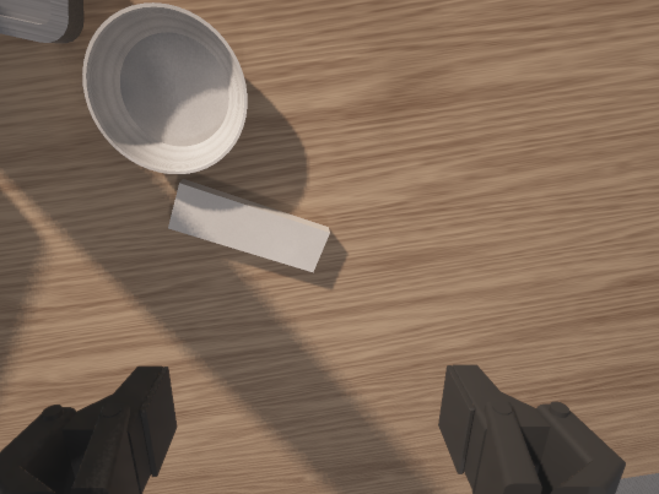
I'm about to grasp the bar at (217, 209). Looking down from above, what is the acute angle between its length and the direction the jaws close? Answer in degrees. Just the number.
21

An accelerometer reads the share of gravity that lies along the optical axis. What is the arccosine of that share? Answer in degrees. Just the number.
25

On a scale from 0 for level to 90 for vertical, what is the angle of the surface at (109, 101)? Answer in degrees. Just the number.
56

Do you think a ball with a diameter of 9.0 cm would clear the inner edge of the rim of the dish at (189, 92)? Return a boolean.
false

